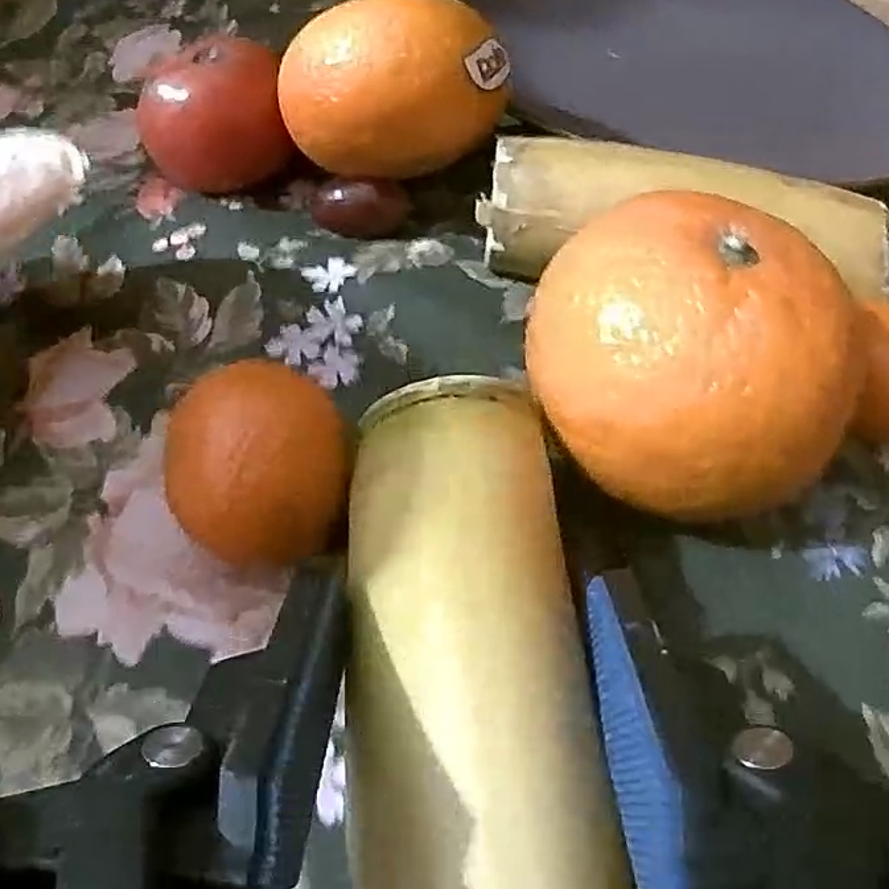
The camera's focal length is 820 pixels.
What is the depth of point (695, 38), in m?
0.30
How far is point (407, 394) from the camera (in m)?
0.14
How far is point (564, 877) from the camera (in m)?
0.08
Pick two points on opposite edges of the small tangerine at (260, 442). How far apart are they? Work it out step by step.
True span ≈ 3.8 cm
Opposite edges: (237, 570), (275, 361)
Span in pixels = √((275 − 237)² + (570 − 361)²) = 212 px
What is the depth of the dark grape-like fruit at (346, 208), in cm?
23.1
